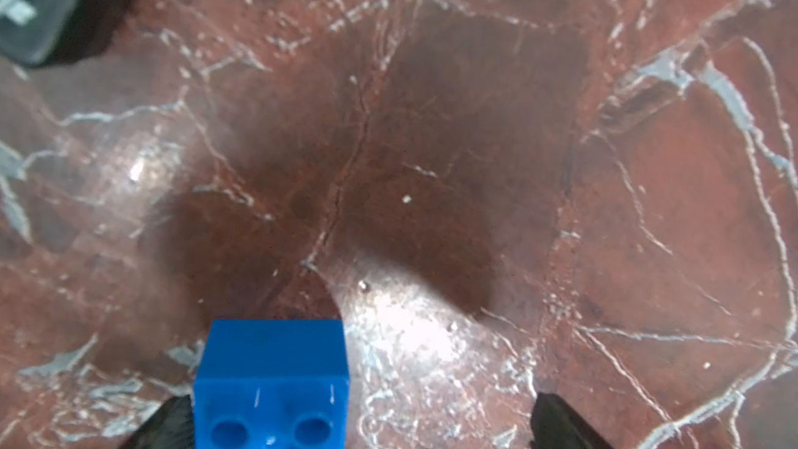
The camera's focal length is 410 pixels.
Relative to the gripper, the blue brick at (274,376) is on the left.
